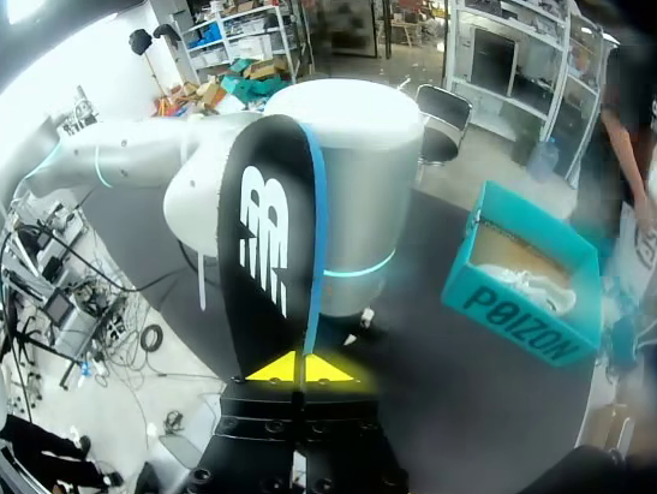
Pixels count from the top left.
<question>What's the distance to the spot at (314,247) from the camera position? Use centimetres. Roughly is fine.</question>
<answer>10 cm.</answer>
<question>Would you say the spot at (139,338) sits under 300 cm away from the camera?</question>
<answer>Yes.</answer>
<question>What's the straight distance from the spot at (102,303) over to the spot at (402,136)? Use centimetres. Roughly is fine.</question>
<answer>213 cm.</answer>
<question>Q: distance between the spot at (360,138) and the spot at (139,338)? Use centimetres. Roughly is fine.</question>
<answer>182 cm.</answer>
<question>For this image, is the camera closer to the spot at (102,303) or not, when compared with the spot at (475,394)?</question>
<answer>No.</answer>
